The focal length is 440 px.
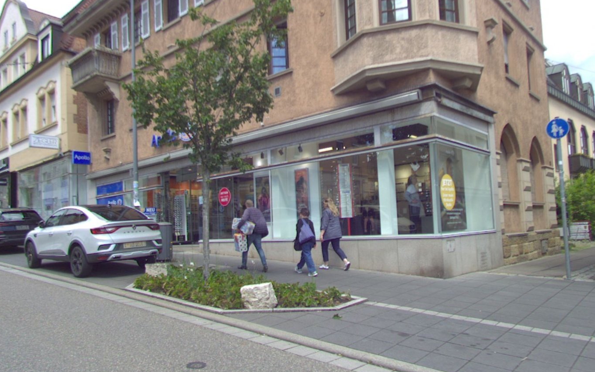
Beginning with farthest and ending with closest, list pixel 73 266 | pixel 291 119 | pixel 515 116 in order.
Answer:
pixel 515 116
pixel 291 119
pixel 73 266

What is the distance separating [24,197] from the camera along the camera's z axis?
26.0 metres

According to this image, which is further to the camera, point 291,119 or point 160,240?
point 291,119

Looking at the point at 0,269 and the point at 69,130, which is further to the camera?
the point at 69,130

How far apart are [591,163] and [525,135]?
19.1 meters

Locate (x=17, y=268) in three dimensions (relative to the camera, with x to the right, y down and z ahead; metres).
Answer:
(-7.42, 2.12, 11.62)

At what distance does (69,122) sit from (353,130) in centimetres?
1686

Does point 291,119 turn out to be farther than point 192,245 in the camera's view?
No

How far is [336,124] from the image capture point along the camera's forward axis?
10.7 metres

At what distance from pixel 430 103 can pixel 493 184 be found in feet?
11.3

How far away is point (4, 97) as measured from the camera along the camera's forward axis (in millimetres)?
27389

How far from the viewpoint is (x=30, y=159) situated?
24.7 meters

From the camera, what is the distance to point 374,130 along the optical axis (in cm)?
1055

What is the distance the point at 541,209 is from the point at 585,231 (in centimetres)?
1124

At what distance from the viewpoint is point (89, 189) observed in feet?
72.9

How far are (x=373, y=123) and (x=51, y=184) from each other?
21.0m

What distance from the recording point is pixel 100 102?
19.1m

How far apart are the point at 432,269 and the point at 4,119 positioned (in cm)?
2905

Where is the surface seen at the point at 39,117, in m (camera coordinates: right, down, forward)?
(-14.08, -3.63, 24.09)

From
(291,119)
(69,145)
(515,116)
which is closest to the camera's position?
(291,119)

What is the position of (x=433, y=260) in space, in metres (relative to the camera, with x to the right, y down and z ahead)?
(2.80, 1.49, 8.92)

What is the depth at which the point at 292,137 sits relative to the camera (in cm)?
1162

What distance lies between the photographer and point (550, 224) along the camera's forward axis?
15.4 metres
